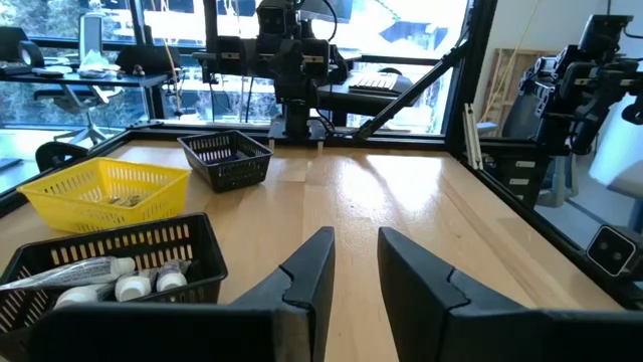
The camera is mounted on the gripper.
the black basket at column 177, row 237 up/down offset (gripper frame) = Down by 112 millimetres
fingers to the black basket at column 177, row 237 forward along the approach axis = 201 millimetres
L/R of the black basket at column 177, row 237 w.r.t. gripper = Left
